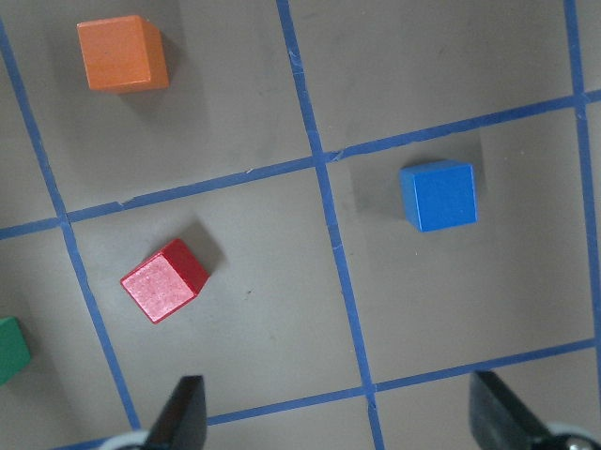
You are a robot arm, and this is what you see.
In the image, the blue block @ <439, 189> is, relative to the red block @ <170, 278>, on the right.
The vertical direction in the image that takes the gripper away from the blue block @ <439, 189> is down.
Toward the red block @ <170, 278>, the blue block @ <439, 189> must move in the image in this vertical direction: down.
